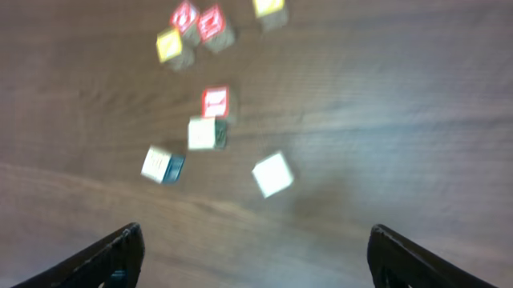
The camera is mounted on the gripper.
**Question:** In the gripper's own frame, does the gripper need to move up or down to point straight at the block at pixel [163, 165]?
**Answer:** Down.

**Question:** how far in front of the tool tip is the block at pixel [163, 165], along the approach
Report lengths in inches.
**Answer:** 6.9 inches.

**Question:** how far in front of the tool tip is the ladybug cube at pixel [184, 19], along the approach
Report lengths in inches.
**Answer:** 10.0 inches.

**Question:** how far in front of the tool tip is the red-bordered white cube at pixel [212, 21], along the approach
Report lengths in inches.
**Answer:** 9.5 inches.

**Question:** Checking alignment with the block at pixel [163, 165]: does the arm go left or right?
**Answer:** Left.

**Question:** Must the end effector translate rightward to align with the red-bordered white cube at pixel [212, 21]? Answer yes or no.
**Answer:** No.

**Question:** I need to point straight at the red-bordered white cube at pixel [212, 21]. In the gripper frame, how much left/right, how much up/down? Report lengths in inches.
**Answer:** Left by 1.8 inches, then up by 3.0 inches.

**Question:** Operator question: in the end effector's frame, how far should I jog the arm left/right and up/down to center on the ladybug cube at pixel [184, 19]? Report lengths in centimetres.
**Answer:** Left by 8.1 centimetres, then up by 7.7 centimetres.

